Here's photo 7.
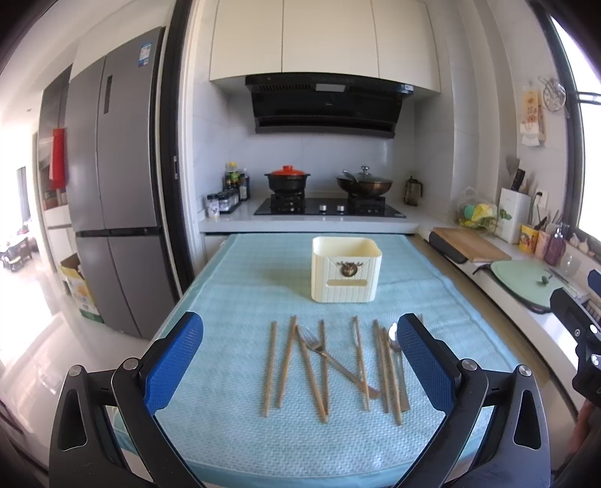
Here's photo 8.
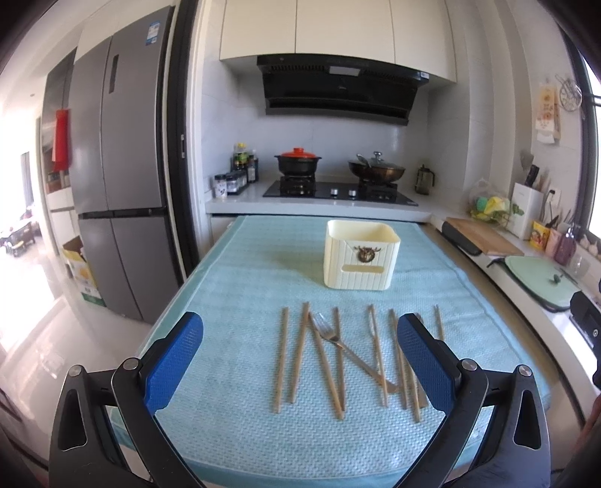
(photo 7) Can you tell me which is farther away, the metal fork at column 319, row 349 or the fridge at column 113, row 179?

I'd go with the fridge.

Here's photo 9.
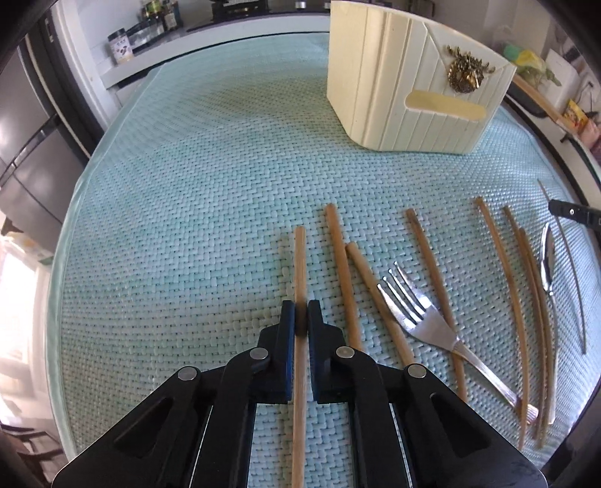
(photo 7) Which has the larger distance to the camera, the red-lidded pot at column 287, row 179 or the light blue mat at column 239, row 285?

The red-lidded pot is further.

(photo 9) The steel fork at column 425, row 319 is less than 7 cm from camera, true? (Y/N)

N

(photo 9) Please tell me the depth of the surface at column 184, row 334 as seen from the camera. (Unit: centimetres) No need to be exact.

Somewhere near 12 cm.

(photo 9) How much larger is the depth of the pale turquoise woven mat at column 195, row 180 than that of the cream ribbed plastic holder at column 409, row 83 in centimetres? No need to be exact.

About 6 cm further away.

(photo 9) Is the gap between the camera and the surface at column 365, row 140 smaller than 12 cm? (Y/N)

N

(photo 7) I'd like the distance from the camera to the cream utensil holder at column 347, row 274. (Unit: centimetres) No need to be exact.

The cream utensil holder at column 347, row 274 sits about 51 cm away.

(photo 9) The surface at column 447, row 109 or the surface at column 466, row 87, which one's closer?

The closer one is the surface at column 466, row 87.

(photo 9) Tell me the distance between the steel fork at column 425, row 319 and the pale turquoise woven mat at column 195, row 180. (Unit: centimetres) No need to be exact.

They're about 20 cm apart.

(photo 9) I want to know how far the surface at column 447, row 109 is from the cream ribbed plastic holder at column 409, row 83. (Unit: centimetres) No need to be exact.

Around 5 cm.

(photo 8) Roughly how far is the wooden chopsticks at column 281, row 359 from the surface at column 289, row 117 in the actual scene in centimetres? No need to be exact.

Best guess: 138 cm.

